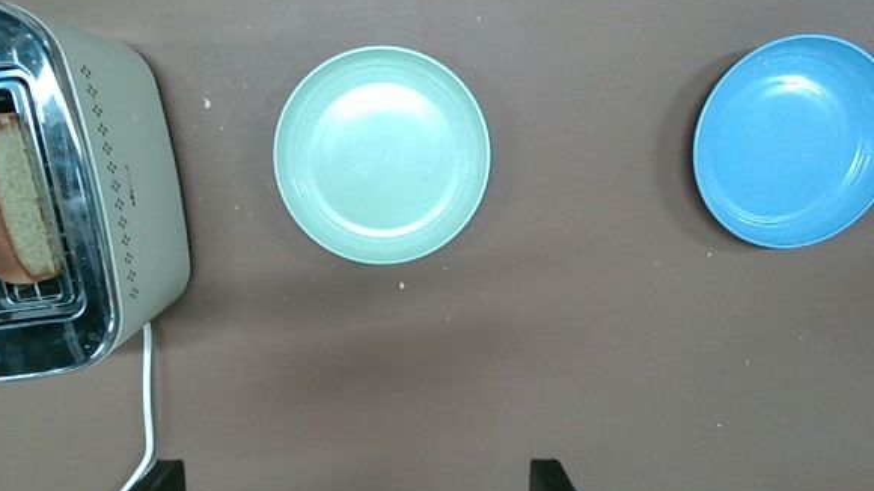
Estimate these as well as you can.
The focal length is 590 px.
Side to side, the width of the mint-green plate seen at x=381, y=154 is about 199 mm.
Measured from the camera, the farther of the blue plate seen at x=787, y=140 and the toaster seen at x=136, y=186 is the blue plate.
